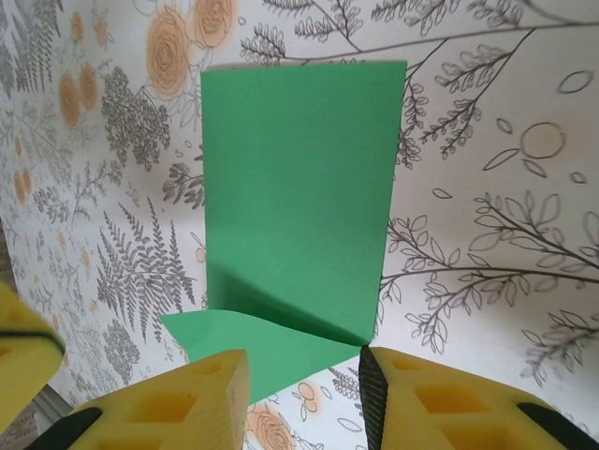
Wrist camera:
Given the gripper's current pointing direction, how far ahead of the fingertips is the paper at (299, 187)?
2.6 inches.
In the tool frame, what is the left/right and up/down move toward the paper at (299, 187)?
Left 0.1 inches; up 1.0 inches.
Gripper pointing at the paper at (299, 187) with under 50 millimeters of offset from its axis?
Yes.
